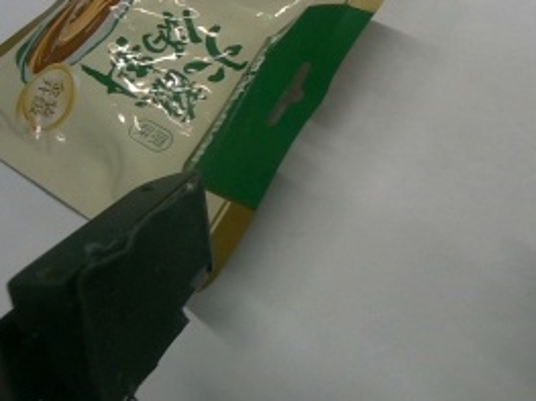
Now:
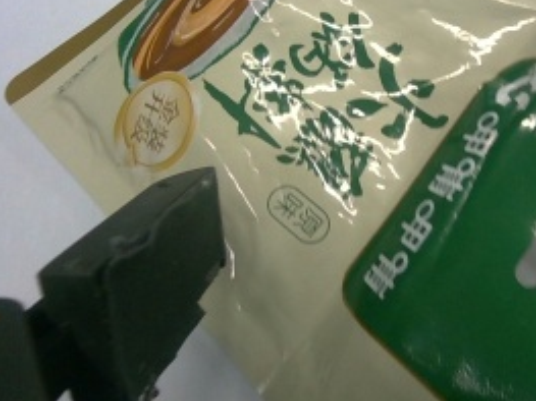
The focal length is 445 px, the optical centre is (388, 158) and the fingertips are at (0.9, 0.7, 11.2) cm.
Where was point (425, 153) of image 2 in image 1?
[233, 85]
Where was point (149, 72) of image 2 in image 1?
[40, 67]
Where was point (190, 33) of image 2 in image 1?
[69, 36]
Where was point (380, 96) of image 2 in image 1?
[207, 59]
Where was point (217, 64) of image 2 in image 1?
[90, 53]
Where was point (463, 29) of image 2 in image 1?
[259, 10]
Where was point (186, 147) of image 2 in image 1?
[70, 109]
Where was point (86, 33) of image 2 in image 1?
out of view
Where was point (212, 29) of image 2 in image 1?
[85, 31]
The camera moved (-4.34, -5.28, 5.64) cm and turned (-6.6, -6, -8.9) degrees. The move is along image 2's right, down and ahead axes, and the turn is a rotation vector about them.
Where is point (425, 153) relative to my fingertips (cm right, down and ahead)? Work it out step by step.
Match in image 1: (233, 85)
Lens distortion: small
Without the rotation = (233, 85) rotated by (6.6, 6, 8.9) degrees = (297, 14)
Disparity in y = 14 − 153 = -139 px
Pixels from centre = 14 − 158 = -144 px
Depth = (focal length × move down − pixels from centre × move ahead) ÷ disparity = (445 × (-5.28) − (-144) × 5.64) ÷ (-139) = (-2349.6 − (-812.16)) ÷ (-139) = -1537.44 ÷ (-139) = 11.1 cm
Right of the camera = (x − centre x) × depth ÷ focal length = (425 − 388) × 11.1 ÷ 445 = 0.9 cm
Down from the camera = (y − centre y) × depth ÷ focal length = (153 − 158) × 11.1 ÷ 445 = -0.1 cm
Offset = (right, down, depth) − fingertips = (0.9, -0.1, 11.1) − (0.9, 0.7, 11.2) = (0.0, -0.8, -0.1) cm
If I closed now, would that point be between the fingertips? yes
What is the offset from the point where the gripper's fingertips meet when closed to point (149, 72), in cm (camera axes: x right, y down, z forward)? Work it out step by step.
Match in image 1: (40, 67)
Lens distortion: small
Without the rotation = (40, 67) rotated by (6.6, 6, 8.9) degrees = (120, -27)
Disparity in y = -27 − 72 = -99 px
Pixels from centre = -27 − 158 = -185 px
Depth = (focal length × move down − pixels from centre × move ahead) ÷ disparity = (445 × (-5.28) − (-185) × 5.64) ÷ (-99) = (-2349.6 − (-1043.4)) ÷ (-99) = -1306.2 ÷ (-99) = 13.2 cm
Right of the camera = (x − centre x) × depth ÷ focal length = (149 − 388) × 13.2 ÷ 445 = -7.1 cm
Down from the camera = (y − centre y) × depth ÷ focal length = (72 − 158) × 13.2 ÷ 445 = -2.6 cm
Offset = (right, down, depth) − fingertips = (-7.1, -2.6, 13.2) − (0.9, 0.7, 11.2) = (-8.0, -3.3, 2.0) cm
If I closed now, would that point be between the fingertips? no
